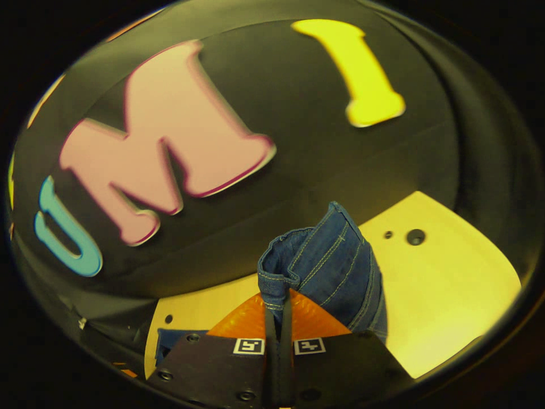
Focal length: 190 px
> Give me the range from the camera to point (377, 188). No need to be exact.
It's 42 cm away.
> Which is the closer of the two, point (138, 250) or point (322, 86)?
The closer one is point (322, 86).
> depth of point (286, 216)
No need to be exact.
It's about 41 cm away.
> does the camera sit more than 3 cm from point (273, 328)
Yes.
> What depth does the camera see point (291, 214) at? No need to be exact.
The camera is 40 cm from point (291, 214).
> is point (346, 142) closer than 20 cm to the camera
No.
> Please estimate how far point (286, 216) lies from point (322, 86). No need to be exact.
I'd say 32 cm.
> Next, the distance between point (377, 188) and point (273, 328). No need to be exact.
Roughly 45 cm in a straight line.
